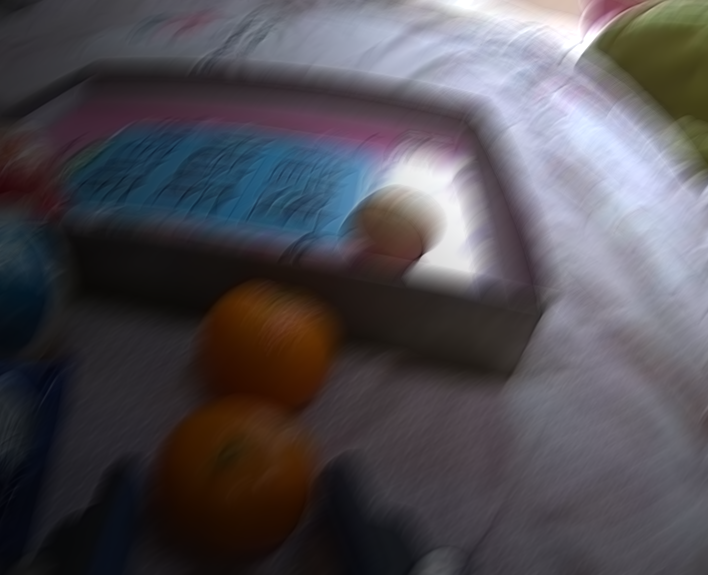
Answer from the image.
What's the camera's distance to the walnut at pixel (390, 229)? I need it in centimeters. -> 19.3
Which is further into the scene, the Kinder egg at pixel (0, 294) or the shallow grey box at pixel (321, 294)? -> shallow grey box
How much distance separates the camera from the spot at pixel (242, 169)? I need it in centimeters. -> 26.7
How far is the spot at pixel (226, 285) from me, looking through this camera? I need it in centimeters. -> 16.6
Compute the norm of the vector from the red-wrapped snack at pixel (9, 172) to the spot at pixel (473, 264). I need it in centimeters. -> 20.4
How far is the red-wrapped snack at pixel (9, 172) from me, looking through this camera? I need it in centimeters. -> 16.9
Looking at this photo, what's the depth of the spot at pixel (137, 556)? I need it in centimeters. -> 10.1
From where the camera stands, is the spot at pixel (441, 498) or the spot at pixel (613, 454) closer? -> spot at pixel (441, 498)
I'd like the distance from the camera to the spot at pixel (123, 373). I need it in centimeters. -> 14.6
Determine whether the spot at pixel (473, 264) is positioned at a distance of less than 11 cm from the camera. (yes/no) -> No.
